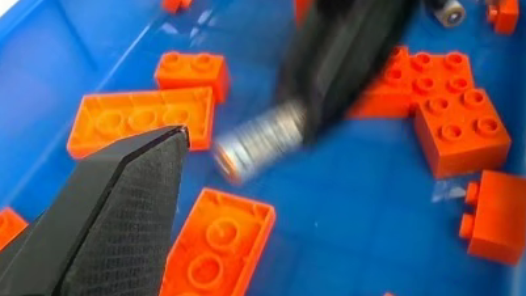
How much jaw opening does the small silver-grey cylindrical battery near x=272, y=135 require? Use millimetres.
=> About 16 millimetres
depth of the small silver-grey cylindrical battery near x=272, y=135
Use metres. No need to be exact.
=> About 0.18 metres
